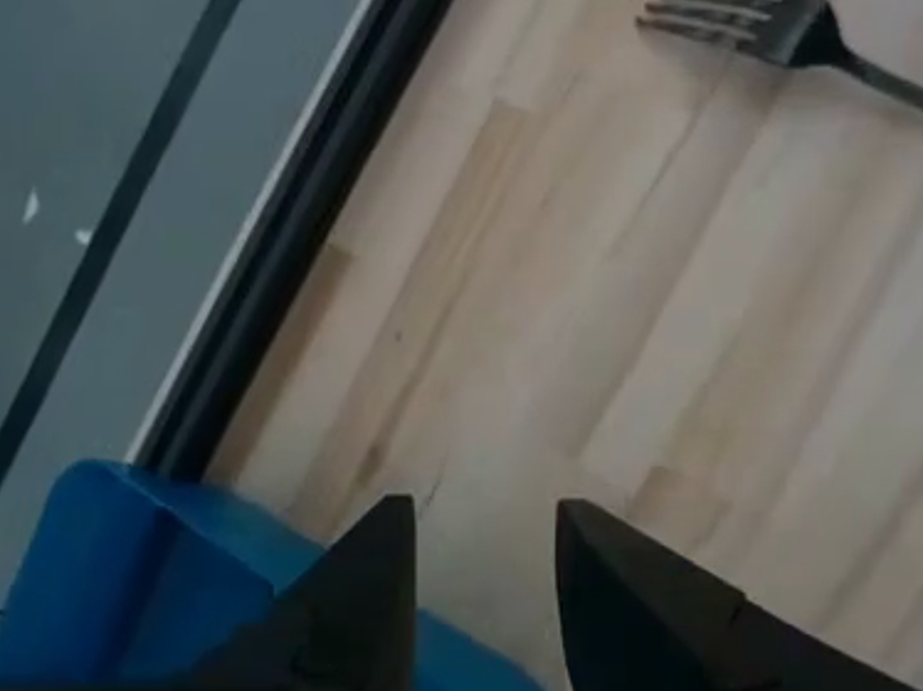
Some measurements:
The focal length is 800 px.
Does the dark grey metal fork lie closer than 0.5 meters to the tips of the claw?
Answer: yep
